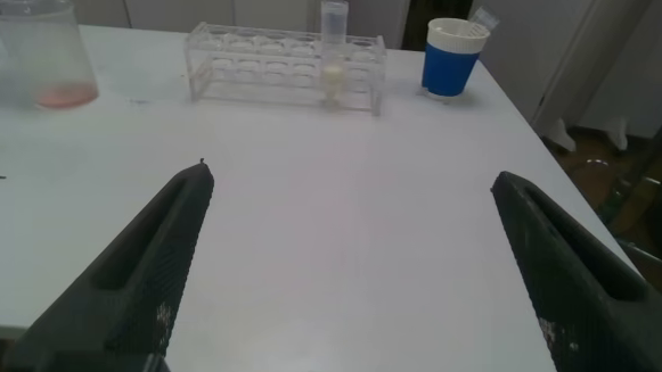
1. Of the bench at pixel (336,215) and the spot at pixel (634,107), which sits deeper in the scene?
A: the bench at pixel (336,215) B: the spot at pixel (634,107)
B
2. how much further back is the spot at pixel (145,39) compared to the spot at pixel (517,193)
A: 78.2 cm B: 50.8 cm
B
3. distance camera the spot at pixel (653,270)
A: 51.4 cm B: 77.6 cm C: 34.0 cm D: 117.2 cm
D
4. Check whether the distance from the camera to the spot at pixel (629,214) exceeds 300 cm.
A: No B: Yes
A
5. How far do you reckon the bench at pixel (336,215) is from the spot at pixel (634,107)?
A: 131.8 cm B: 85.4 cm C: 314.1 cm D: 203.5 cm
D
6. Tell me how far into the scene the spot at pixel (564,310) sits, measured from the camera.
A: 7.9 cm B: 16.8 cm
A
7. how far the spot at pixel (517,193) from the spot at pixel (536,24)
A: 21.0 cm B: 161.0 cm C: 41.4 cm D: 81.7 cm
B
